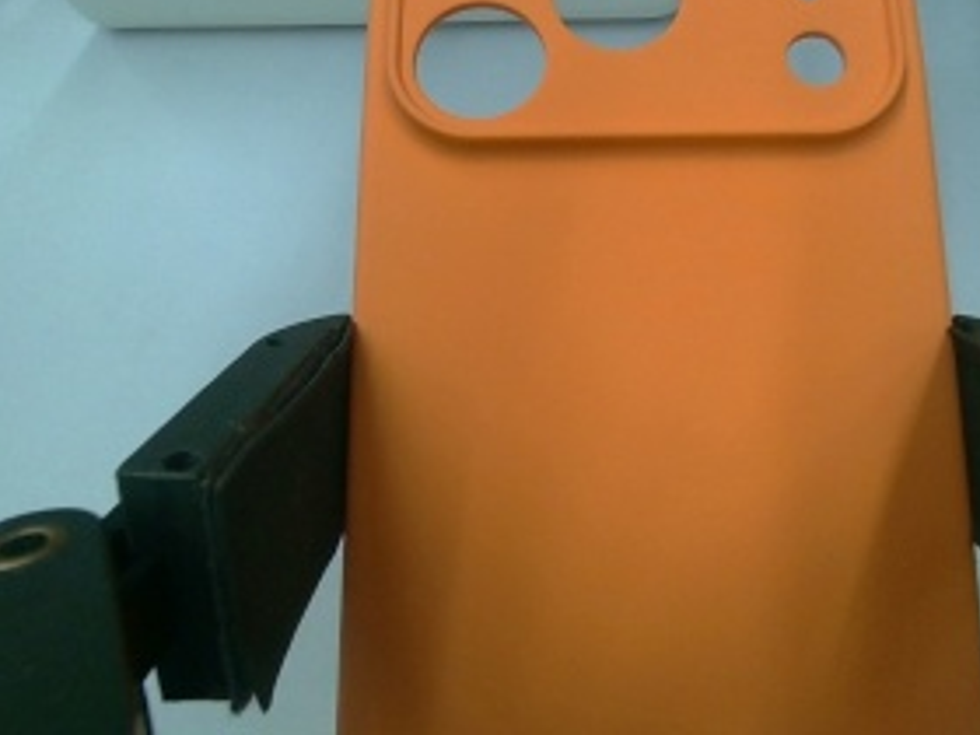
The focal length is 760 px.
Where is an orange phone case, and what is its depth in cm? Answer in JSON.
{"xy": [663, 554], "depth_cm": 8.1}
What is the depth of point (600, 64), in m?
0.090
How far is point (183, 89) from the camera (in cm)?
29.5
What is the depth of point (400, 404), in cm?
8.4
